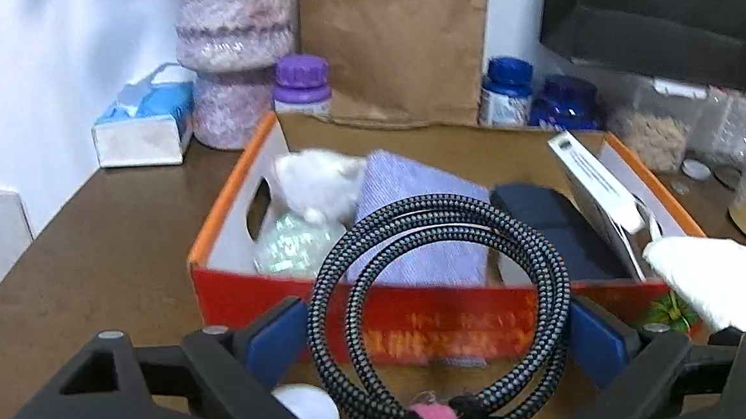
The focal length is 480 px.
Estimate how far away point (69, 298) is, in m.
0.268
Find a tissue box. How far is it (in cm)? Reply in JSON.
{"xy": [145, 132], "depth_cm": 42.4}
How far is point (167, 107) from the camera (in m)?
0.442
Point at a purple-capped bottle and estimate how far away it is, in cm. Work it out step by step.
Position in the image: (303, 77)
Opposite edges: (275, 81), (328, 85)
Apparent size = √((328 − 275)² + (85 − 81)²) = 53 px
Real size ≈ 5.4 cm
Distance from the camera = focal length × real size ÷ apparent size = 480 × 5.4 ÷ 53 = 48.9 cm
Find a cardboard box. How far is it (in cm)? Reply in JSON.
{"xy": [410, 324], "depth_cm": 24.8}
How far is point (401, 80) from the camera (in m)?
0.500
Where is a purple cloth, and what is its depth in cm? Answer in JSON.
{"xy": [392, 176], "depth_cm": 32.8}
